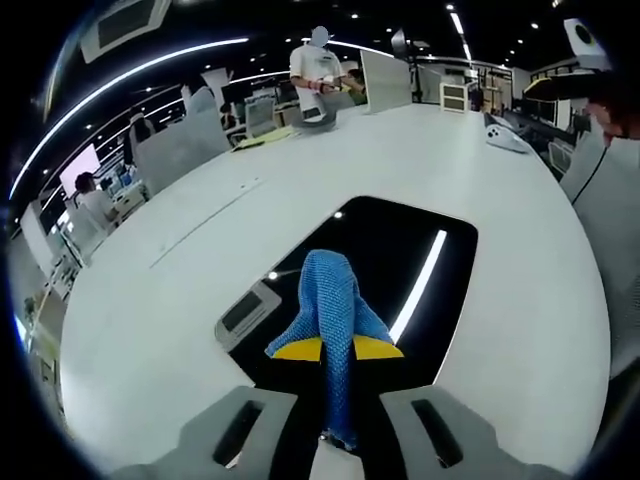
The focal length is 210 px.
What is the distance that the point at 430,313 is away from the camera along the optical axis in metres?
0.132

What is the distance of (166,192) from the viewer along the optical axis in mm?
586

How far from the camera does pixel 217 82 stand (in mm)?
3603

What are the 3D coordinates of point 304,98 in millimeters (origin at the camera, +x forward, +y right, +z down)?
(1303, -209, -1098)

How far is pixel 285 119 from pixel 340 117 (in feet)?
11.851

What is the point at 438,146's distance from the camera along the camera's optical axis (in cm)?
40.8

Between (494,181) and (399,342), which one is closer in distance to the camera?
(399,342)

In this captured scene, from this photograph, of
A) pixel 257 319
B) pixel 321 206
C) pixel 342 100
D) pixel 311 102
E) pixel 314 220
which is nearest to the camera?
pixel 257 319

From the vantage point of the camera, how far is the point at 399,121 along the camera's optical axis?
68.2cm

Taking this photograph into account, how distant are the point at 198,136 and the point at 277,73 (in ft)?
18.425

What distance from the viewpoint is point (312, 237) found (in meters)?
0.217

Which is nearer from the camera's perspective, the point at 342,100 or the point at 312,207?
the point at 312,207

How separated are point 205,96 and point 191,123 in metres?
1.282

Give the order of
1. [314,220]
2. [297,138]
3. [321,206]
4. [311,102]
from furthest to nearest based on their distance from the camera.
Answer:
[311,102] > [297,138] > [321,206] > [314,220]

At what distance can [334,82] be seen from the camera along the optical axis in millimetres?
1214

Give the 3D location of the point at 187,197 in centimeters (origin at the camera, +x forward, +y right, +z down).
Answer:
(44.4, -37.5, -12.2)

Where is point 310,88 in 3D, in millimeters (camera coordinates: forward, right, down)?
(1215, -157, -1126)

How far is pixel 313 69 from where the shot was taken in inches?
45.84

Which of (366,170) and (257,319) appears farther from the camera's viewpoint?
(366,170)

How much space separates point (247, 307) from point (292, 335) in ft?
0.216

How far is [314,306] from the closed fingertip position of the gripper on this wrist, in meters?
0.015

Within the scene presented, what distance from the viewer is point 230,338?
139 millimetres

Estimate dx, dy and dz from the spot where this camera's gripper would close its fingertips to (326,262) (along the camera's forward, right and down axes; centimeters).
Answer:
(1.7, -0.1, -3.8)

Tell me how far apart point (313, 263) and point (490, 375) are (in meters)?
0.149

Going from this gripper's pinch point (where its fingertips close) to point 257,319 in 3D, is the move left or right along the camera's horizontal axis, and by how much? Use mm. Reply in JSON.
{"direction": "left", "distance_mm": 56}

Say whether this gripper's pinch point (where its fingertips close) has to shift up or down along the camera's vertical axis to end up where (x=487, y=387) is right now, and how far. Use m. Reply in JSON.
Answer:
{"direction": "down", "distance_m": 0.041}

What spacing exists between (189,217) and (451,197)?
446 millimetres
